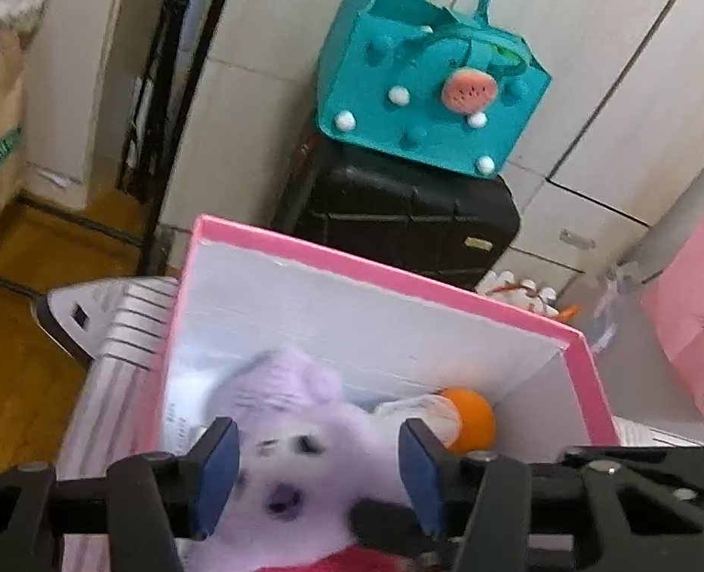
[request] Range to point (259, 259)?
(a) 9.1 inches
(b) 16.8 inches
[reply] a
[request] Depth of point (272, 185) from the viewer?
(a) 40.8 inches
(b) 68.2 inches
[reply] a
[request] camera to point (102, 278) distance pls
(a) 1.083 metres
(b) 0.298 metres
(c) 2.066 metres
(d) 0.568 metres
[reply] a
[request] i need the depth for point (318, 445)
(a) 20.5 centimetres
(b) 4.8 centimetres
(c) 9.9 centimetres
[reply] a
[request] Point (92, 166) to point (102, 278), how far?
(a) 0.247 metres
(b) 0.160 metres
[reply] a
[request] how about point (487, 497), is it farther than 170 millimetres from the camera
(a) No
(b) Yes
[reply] a
